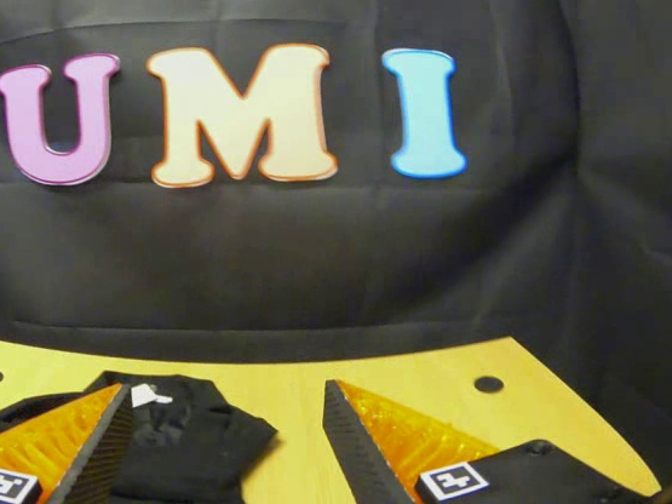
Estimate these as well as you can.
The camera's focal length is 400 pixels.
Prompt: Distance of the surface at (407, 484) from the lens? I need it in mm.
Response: Roughly 84 mm.

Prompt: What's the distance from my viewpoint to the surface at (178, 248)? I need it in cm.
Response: That's 73.0 cm.

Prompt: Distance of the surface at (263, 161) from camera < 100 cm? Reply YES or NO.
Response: YES

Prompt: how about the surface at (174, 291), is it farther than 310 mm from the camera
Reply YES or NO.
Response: YES

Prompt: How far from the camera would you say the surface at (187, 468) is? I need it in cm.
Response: I'd say 36.2 cm.

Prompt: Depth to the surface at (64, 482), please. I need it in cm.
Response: Its depth is about 6.4 cm.

